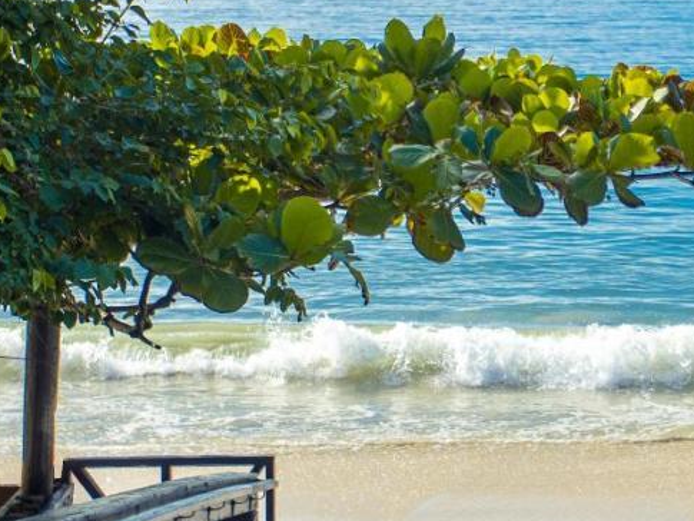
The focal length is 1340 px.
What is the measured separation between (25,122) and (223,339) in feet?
52.6

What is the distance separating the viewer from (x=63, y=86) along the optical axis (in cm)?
343

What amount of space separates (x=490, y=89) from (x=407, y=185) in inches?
24.2

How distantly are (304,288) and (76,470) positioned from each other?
1450 centimetres

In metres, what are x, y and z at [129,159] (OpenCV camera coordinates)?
(-0.53, -0.25, 3.35)

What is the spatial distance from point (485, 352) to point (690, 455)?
437 cm

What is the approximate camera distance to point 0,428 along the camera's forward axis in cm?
1563

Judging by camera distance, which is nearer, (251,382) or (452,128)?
(452,128)

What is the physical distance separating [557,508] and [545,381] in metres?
5.00

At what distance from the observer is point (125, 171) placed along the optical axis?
10.9 feet

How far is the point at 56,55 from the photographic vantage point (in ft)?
11.2

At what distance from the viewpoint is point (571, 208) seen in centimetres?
330

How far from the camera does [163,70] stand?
3.57 m

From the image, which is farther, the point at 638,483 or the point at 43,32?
the point at 638,483

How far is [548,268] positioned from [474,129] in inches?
777

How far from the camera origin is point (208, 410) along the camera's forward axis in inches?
655

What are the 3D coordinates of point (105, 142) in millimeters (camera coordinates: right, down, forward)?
(-575, -287, 3283)

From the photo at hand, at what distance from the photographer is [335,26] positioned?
198ft

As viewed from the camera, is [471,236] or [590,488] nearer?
[590,488]

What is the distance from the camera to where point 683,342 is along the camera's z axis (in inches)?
709

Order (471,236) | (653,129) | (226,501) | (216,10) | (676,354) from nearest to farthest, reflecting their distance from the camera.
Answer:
(653,129) → (226,501) → (676,354) → (471,236) → (216,10)

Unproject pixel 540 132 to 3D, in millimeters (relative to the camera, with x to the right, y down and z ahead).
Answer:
(494, -326, 3382)

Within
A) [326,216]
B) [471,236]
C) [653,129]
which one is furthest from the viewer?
[471,236]
